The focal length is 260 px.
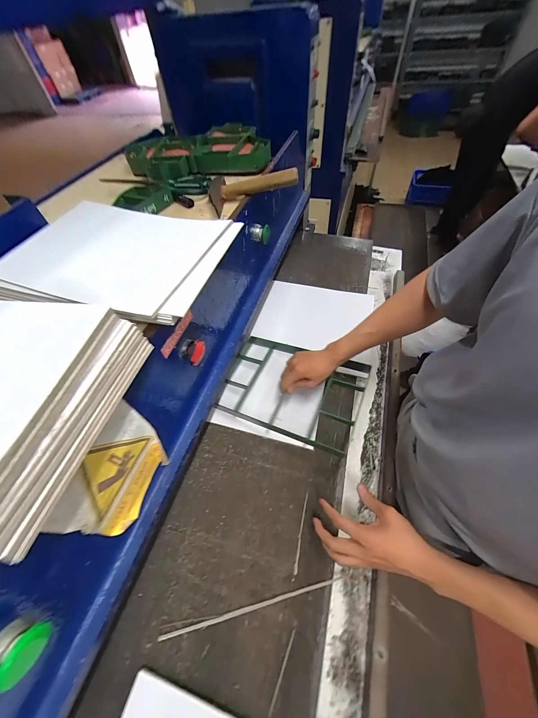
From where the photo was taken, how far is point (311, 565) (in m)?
0.433

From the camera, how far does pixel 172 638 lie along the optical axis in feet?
1.277

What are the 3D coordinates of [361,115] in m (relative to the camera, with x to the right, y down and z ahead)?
(0.643, -1.688, 1.813)

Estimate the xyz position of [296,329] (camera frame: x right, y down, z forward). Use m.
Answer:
(0.088, -0.095, 0.825)

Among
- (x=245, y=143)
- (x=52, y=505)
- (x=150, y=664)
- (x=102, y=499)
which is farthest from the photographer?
(x=245, y=143)

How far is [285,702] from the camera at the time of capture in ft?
1.152

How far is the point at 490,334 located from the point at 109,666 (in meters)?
0.671

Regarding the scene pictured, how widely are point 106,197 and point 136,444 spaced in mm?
519

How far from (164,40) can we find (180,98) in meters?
0.221

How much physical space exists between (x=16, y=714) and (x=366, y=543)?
41.0cm

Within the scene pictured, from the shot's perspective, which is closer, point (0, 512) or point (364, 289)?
point (0, 512)

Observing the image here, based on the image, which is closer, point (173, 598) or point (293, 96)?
point (173, 598)

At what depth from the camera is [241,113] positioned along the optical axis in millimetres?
978

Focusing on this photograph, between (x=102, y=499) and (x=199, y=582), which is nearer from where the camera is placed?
(x=102, y=499)

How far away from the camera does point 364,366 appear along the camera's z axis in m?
0.573

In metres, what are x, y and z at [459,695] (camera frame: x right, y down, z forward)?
(0.664, 1.172, 0.909)

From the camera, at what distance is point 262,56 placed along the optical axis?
69.6 centimetres

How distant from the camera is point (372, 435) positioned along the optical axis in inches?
22.84

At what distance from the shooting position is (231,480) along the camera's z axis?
0.513 metres

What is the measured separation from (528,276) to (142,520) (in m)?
0.520

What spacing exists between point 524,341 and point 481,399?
0.071 m

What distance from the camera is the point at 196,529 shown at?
468 millimetres

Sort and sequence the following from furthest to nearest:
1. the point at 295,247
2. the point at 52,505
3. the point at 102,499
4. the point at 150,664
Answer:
the point at 295,247
the point at 150,664
the point at 102,499
the point at 52,505
